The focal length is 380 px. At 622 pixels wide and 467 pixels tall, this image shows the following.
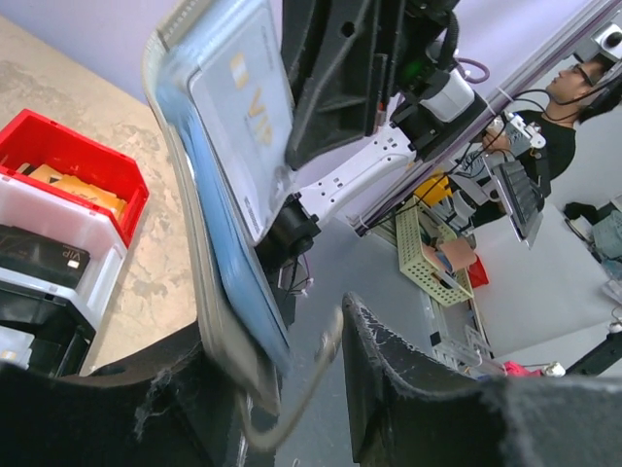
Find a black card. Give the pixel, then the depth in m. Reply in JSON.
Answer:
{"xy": [44, 255], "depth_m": 0.440}

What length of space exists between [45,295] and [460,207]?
4.630 ft

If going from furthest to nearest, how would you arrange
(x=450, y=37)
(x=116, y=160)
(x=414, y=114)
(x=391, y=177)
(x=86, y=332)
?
(x=391, y=177), (x=414, y=114), (x=116, y=160), (x=86, y=332), (x=450, y=37)

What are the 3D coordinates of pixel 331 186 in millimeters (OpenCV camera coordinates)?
(25, -79, 596)

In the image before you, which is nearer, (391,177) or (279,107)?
(279,107)

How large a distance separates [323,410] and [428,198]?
2.566 feet

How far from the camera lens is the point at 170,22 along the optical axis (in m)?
0.114

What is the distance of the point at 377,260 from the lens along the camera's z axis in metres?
0.959

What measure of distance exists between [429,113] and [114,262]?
0.490 m

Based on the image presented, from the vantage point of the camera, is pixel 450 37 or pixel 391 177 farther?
pixel 391 177

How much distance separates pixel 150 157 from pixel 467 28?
632 mm

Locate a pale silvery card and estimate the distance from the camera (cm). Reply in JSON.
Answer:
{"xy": [243, 107], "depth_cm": 14.4}

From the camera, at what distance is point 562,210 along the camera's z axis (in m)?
2.827

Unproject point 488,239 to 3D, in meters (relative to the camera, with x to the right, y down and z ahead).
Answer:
(1.528, 0.027, 3.334)

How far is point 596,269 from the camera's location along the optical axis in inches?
95.69

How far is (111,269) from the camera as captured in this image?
46.3 cm

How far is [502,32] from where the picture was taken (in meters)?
0.702

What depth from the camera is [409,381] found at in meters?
0.065

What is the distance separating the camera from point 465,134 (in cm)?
79.9

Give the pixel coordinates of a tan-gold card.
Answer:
(72,187)
